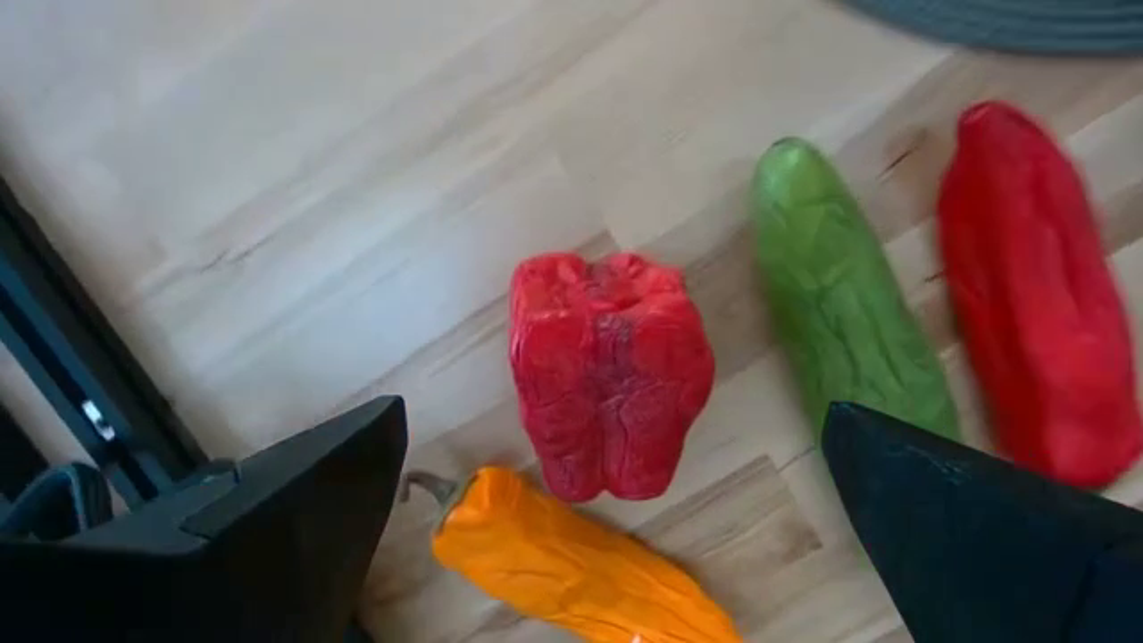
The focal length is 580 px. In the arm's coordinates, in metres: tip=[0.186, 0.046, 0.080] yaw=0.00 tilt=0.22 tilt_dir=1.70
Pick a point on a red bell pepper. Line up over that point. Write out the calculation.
Red bell pepper: pixel (608, 374)
Where the gripper would land: (619, 377)
Offset right in the picture ≈ -0.003 m
Offset up in the picture ≈ 0.000 m
Picture right, in the arm's axes = (cos(yaw), sin(yaw)) = (cos(0.00), sin(0.00)) = (1.000, 0.000)
Picture up, in the arm's axes = (-sin(yaw), cos(yaw)) = (0.000, 1.000)
Move = offset right × picture right + offset up × picture up = -0.003 × (1.000, 0.000) + 0.000 × (0.000, 1.000) = (-0.003, 0.000) m
Goal = tip + move = (0.186, 0.046) + (-0.003, 0.000) = (0.183, 0.046) m
Length of the move = √((-0.003)² + 0.000²) = 0.003 m
Lined up already (within 0.02 m)? 0.003 < 0.02, so yes
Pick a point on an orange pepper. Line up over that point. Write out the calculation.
Orange pepper: pixel (558, 572)
Where the gripper would land: (619, 377)
Offset right in the picture ≈ -0.019 m
Offset up in the picture ≈ -0.072 m
Picture right, in the arm's axes = (cos(yaw), sin(yaw)) = (cos(0.00), sin(0.00)) = (1.000, 0.000)
Picture up, in the arm's axes = (-sin(yaw), cos(yaw)) = (0.000, 1.000)
Move = offset right × picture right + offset up × picture up = -0.019 × (1.000, 0.000) + (-0.072) × (0.000, 1.000) = (-0.019, -0.072) m
Goal = tip + move = (0.186, 0.046) + (-0.019, -0.072) = (0.167, -0.026) m
Length of the move = √((-0.019)² + (-0.072)²) = 0.074 m
Lined up already (within 0.02 m)? 0.074 ≥ 0.02, so no
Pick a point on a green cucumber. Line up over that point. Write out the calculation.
Green cucumber: pixel (840, 295)
Where the gripper would land: (619, 377)
Offset right in the picture ≈ 0.065 m
Offset up in the picture ≈ 0.020 m
Picture right, in the arm's axes = (cos(yaw), sin(yaw)) = (cos(0.00), sin(0.00)) = (1.000, 0.000)
Picture up, in the arm's axes = (-sin(yaw), cos(yaw)) = (0.000, 1.000)
Move = offset right × picture right + offset up × picture up = 0.065 × (1.000, 0.000) + 0.020 × (0.000, 1.000) = (0.065, 0.020) m
Goal = tip + move = (0.186, 0.046) + (0.065, 0.020) = (0.251, 0.066) m
Length of the move = √(0.065² + 0.020²) = 0.068 m
Lined up already (within 0.02 m)? 0.068 ≥ 0.02, so no
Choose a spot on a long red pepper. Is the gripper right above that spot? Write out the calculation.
Long red pepper: pixel (1036, 295)
Where the gripper would land: (619, 377)
Offset right in the picture ≈ 0.127 m
Offset up in the picture ≈ 0.020 m
Picture right, in the arm's axes = (cos(yaw), sin(yaw)) = (cos(0.00), sin(0.00)) = (1.000, 0.000)
Picture up, in the arm's axes = (-sin(yaw), cos(yaw)) = (0.000, 1.000)
Move = offset right × picture right + offset up × picture up = 0.127 × (1.000, 0.000) + 0.020 × (0.000, 1.000) = (0.127, 0.020) m
Goal = tip + move = (0.186, 0.046) + (0.127, 0.020) = (0.313, 0.066) m
Length of the move = √(0.127² + 0.020²) = 0.129 m
Lined up (within 0.02 m)? 0.129 ≥ 0.02, so no
